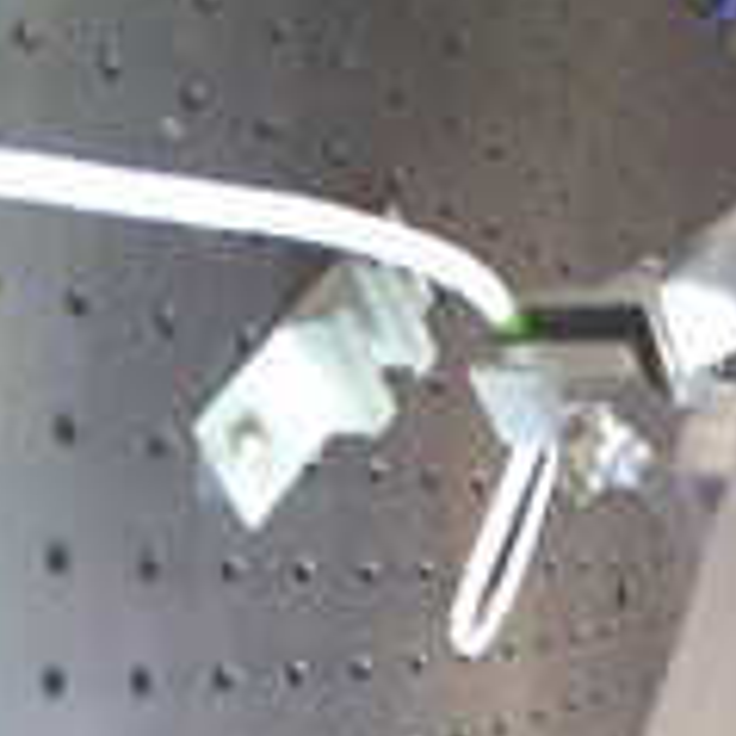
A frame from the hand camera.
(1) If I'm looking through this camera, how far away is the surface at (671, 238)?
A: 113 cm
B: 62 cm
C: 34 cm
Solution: C
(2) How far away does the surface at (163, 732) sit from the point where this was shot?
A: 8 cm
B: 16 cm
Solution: B
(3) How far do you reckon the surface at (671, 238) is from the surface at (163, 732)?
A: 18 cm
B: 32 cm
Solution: B
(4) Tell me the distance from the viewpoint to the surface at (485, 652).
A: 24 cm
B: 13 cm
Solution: A
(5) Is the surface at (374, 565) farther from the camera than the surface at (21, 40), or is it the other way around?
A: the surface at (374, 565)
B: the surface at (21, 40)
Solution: A
